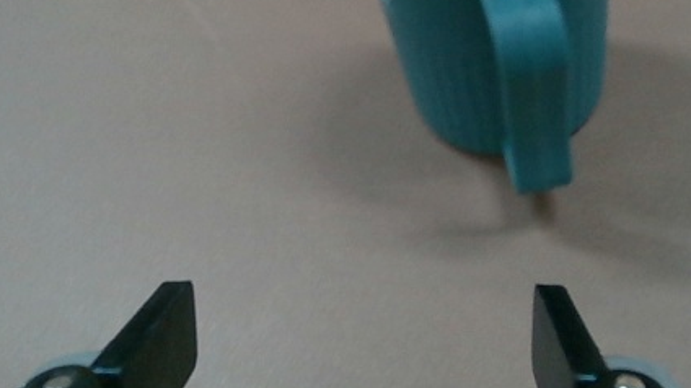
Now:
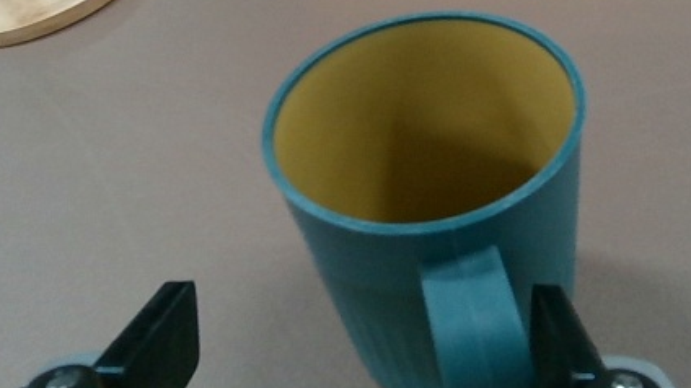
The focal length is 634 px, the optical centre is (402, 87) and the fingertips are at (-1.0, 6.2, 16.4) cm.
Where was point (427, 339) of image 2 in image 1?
[484, 49]
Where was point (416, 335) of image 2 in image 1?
[473, 59]
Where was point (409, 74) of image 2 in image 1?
out of view
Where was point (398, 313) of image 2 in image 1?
[459, 38]
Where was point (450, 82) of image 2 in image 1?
out of view
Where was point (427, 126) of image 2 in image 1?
out of view
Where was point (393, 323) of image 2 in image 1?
[454, 52]
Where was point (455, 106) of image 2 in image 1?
out of view
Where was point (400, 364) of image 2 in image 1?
[458, 99]
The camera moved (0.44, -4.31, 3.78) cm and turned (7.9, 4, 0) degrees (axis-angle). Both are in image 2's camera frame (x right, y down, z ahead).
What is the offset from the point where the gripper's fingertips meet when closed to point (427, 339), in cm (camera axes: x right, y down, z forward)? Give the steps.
In image 1: (484, 49)
Lens distortion: small
Without the rotation = (484, 49) rotated by (-7.9, -4, 0) degrees = (439, 137)
Parallax in y = 137 - 339 = -202 px
Pixels from centre = 137 - 87 = 50 px
Depth = (focal length * move down - pixels from centre * move ahead) / parallax = (634 * (-4.31) - 50 * 3.78) / (-202) = (-2732.54 - 189) / (-202) = -2921.54 / (-202) = 14.5 cm
Right of the camera = (x - centre x) * depth / focal length = (427 - 402) * 14.5 / 634 = 0.6 cm
Down from the camera = (y - centre y) * depth / focal length = (339 - 87) * 14.5 / 634 = 5.8 cm
Offset = (right, down, depth) - fingertips = (0.6, 5.8, 14.5) - (-1.0, 6.2, 16.4) = (1.6, -0.4, -1.9) cm
Between the fingers? yes
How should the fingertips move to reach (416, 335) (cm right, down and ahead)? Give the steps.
In image 1: (473, 59)
Lens distortion: small
Without the rotation = (473, 59) rotated by (-7.9, -4, 0) degrees = (429, 147)
Parallax in y = 147 - 335 = -188 px
Pixels from centre = 147 - 87 = 60 px
Depth = (focal length * move down - pixels from centre * move ahead) / parallax = (634 * (-4.31) - 60 * 3.78) / (-188) = (-2732.54 - 226.8) / (-188) = -2959.34 / (-188) = 15.7 cm
Right of the camera = (x - centre x) * depth / focal length = (416 - 402) * 15.7 / 634 = 0.3 cm
Down from the camera = (y - centre y) * depth / focal length = (335 - 87) * 15.7 / 634 = 6.1 cm
Offset = (right, down, depth) - fingertips = (0.3, 6.1, 15.7) - (-1.0, 6.2, 16.4) = (1.3, -0.1, -0.7) cm
Between the fingers? yes
